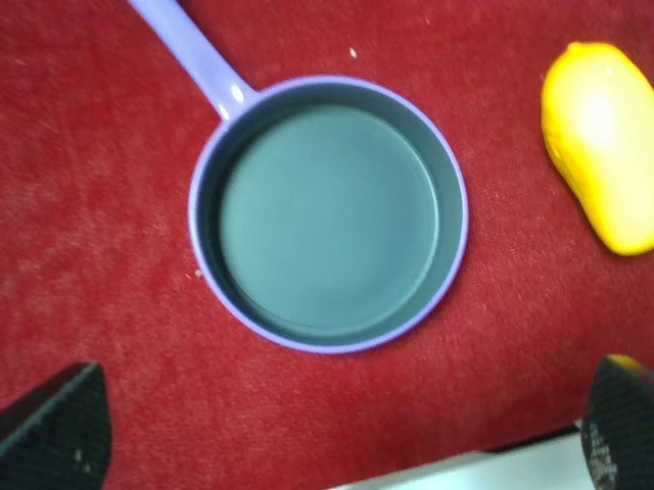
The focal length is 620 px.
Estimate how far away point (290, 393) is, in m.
0.352
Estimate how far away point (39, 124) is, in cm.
34.3
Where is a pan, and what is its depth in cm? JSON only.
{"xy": [329, 213], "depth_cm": 35.8}
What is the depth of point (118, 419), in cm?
34.0
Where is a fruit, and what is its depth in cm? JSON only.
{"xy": [603, 143], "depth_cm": 33.2}
